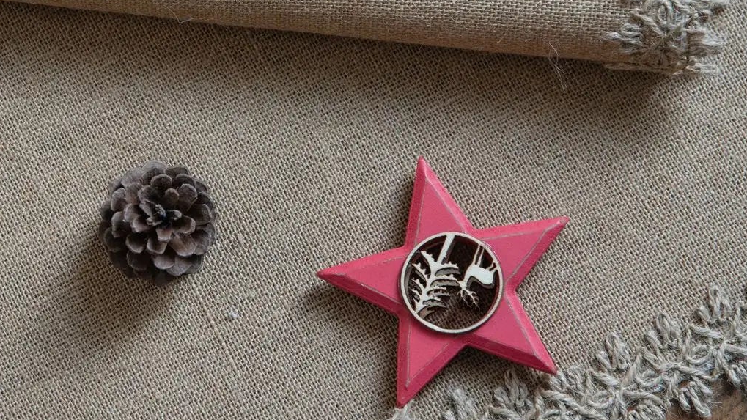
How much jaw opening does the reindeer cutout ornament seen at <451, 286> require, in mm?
I'd say 75 mm.
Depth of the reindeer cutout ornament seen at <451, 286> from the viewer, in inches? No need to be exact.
Estimated at 22 in.
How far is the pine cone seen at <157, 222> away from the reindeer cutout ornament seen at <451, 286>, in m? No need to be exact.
About 0.11 m.
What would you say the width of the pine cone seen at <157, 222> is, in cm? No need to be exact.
I'd put it at 4 cm.
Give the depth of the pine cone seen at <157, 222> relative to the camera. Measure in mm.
565 mm.
